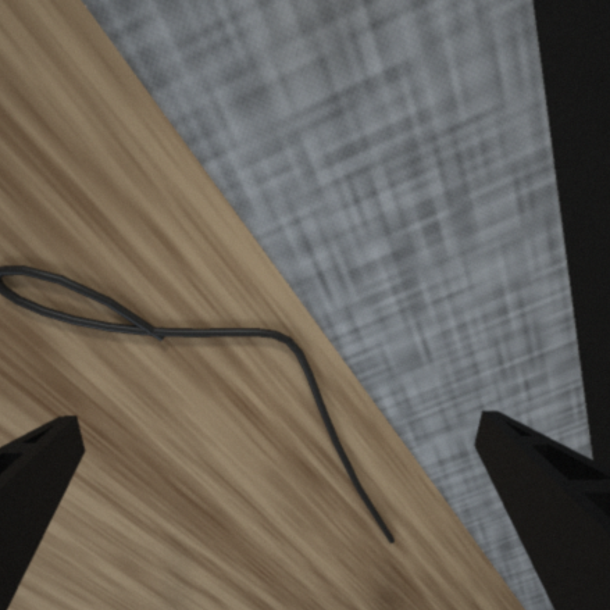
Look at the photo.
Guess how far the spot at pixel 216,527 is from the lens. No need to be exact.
9 inches
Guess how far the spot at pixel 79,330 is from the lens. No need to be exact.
6 inches
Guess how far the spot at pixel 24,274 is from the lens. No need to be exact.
6 inches
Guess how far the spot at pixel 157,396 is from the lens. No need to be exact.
7 inches
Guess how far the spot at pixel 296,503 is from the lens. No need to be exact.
9 inches
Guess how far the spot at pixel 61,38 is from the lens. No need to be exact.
5 inches
